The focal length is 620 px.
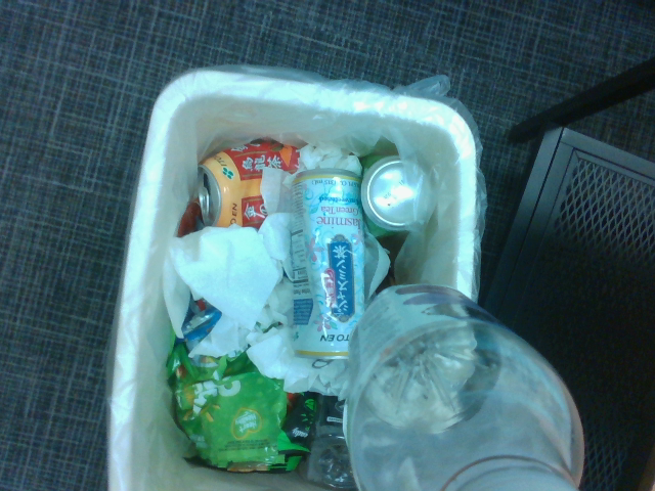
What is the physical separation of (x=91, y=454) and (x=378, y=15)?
0.720 metres

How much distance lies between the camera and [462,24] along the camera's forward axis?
34.91 inches

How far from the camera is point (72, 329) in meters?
0.839

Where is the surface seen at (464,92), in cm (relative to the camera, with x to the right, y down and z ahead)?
(19.3, -21.0, 89.0)

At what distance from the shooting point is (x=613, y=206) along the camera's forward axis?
2.841 ft

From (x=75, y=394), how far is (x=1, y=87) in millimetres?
418

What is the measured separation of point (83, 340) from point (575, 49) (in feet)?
2.631

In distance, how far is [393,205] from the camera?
652 millimetres

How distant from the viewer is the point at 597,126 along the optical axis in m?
0.928

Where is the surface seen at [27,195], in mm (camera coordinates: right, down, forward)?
(-399, -58, 829)

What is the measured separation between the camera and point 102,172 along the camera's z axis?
83.9 centimetres

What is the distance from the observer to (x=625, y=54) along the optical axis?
0.912 m

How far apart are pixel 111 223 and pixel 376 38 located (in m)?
0.446

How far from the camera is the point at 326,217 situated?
65.8 centimetres

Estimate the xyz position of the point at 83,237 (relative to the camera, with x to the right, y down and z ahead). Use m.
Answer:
(-0.329, -0.002, 0.838)

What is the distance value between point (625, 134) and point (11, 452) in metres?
0.976

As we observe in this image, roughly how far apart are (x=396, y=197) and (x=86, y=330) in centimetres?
47.0

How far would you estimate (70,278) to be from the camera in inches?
32.97
